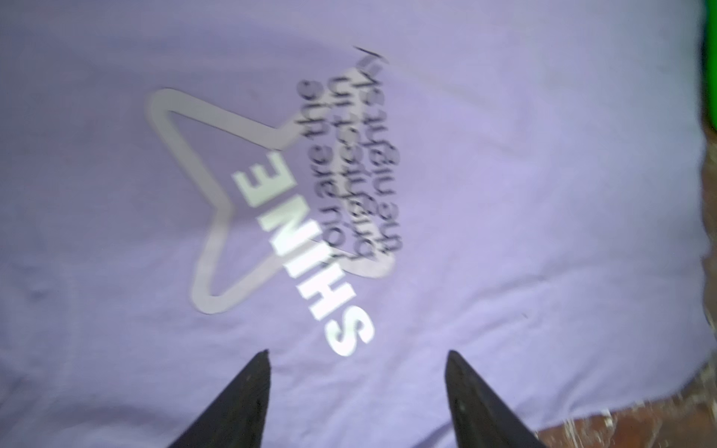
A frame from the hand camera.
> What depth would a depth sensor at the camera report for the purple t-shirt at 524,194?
20.7 centimetres
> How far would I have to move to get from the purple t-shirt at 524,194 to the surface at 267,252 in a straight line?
20.6 centimetres
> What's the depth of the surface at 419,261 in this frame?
19.3 centimetres
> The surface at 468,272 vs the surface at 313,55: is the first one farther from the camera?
yes
